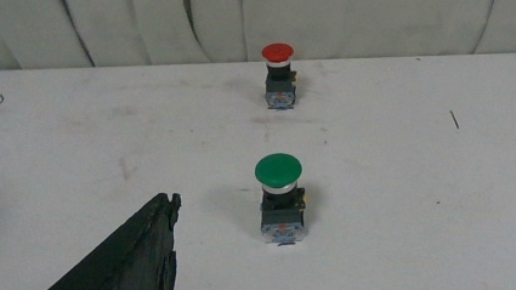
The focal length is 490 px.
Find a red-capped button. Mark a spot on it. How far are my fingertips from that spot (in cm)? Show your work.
Where the fingertips would meet: at (351, 195), depth ≈ 10.0 cm
Red-capped button: at (279, 51), depth ≈ 58.0 cm
Ahead = object depth - fingertip depth = 58.0 - 10.0 = 48.0 cm
Right of the fingertips ≈ -4.9 cm
Down from the fingertips ≈ -6.5 cm
Distance = √(ahead² + right² + down²) = √(48.0² + (-4.9)² + (-6.5)²) = 48.7 cm
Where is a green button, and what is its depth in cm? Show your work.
Location: (277, 171)
Edge pixels: (255, 170), (301, 170)
Span in pixels = 301 - 255 = 46 px
Physical span ≈ 3.8 cm
Distance from the camera = focal length · physical span / span in pixels = 490 · 3.8 / 46 = 40.5 cm
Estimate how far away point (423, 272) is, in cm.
39.4
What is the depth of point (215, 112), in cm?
60.5
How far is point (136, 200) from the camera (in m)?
0.475
